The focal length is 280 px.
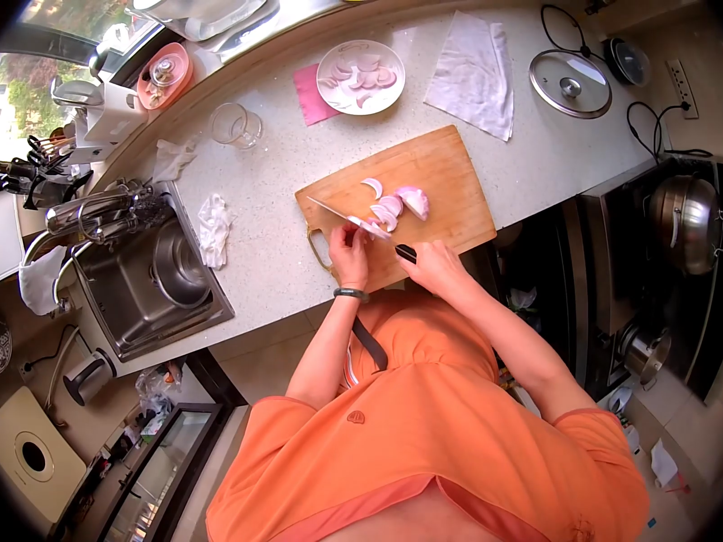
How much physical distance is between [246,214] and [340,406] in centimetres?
45.2

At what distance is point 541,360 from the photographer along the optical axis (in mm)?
328

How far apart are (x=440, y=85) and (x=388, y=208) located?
29.5 centimetres

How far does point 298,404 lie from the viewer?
34.5 cm

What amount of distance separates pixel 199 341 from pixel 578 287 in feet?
3.733

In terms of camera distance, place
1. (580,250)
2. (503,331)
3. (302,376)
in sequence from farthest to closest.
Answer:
(580,250)
(302,376)
(503,331)

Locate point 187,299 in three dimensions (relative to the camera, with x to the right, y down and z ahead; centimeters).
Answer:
(-54.3, 9.2, 74.2)

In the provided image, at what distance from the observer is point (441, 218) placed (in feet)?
1.776

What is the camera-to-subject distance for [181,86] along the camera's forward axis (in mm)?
393

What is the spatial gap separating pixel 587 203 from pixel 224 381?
7.373 ft

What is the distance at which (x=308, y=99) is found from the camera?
1.613 ft

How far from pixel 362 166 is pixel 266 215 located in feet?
0.749

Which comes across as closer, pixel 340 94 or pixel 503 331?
pixel 503 331

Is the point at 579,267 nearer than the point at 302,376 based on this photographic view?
No

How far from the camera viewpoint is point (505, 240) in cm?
109.2

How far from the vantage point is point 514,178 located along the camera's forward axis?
0.528 meters

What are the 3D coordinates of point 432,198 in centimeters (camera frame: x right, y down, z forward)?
(14.1, -14.3, 52.9)

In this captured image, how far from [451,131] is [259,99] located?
0.419 meters

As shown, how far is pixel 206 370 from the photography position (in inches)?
67.91

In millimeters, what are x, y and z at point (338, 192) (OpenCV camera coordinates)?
(-45, -153, 529)

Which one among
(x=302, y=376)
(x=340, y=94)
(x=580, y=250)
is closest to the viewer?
(x=302, y=376)

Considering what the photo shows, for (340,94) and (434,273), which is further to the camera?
(340,94)

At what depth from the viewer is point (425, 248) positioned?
0.438 metres
